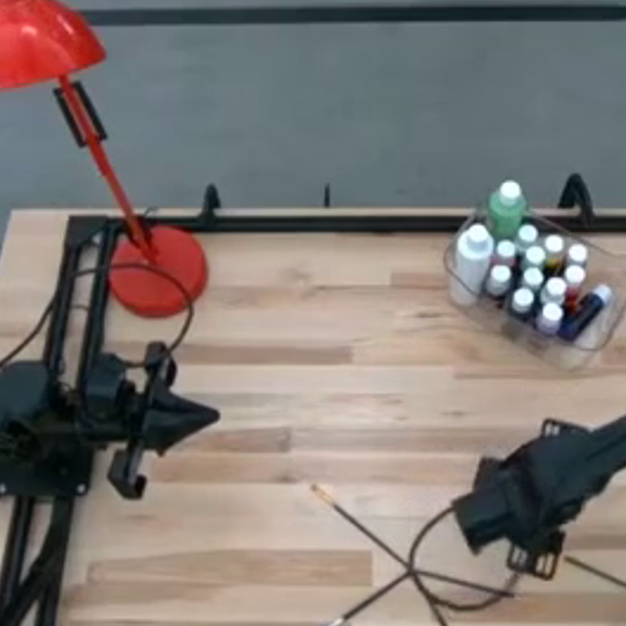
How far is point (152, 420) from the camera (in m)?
0.811
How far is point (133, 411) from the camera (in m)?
0.846
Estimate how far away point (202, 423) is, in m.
0.831
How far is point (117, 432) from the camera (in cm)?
82.4
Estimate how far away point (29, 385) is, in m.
0.766
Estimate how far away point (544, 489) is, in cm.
69.7
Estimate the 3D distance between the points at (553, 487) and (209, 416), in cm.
37.2
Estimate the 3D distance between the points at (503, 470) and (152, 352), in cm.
41.3
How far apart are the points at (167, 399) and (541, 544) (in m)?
0.456
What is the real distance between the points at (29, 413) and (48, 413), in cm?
2.2
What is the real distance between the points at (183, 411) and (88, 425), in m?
0.101
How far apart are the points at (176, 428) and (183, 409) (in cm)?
2.2
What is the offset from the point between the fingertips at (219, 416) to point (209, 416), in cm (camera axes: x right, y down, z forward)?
-0.9, -0.1, -0.7
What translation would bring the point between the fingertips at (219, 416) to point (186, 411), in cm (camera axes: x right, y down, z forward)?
-3.8, -0.5, 0.4
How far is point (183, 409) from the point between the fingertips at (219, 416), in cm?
4.0
